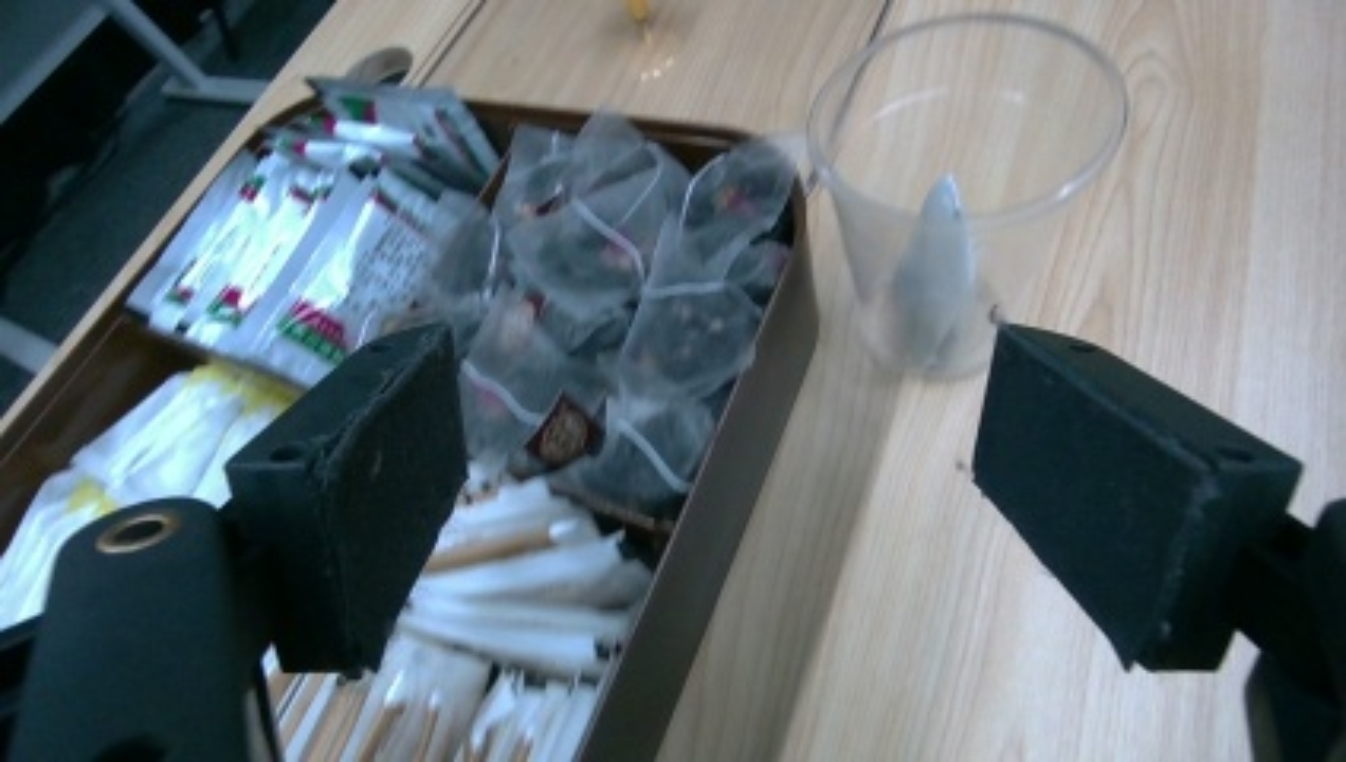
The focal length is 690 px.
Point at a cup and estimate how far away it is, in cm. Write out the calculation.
Pixel: (969, 115)
Edges: (817, 101), (1053, 244)
Size in the image = √((1053 − 817)² + (244 − 101)²) = 276 px
Actual size ≈ 7.0 cm
Depth = focal length × actual size / size in the image = 690 × 7.0 / 276 = 17.5 cm
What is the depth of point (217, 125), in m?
1.726
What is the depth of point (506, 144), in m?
0.274
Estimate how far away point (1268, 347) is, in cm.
21.1
